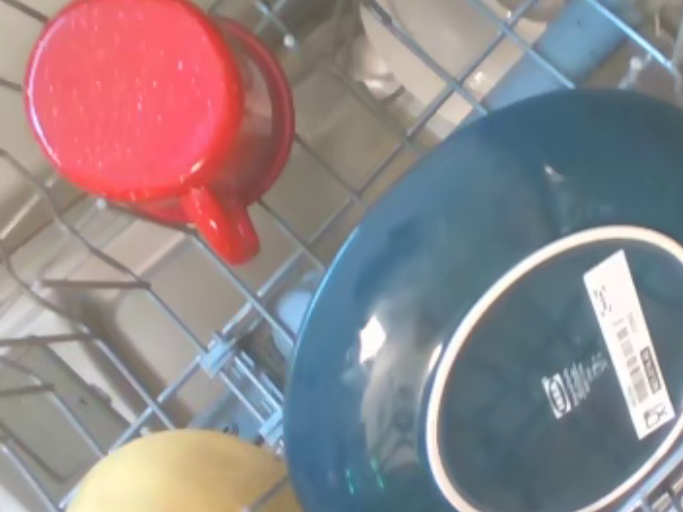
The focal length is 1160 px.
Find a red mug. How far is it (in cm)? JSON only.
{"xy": [158, 101], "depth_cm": 42.2}
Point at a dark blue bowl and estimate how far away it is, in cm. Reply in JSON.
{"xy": [530, 336], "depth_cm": 39.8}
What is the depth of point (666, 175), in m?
0.398
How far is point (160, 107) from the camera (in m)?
0.422
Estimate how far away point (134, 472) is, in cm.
44.6
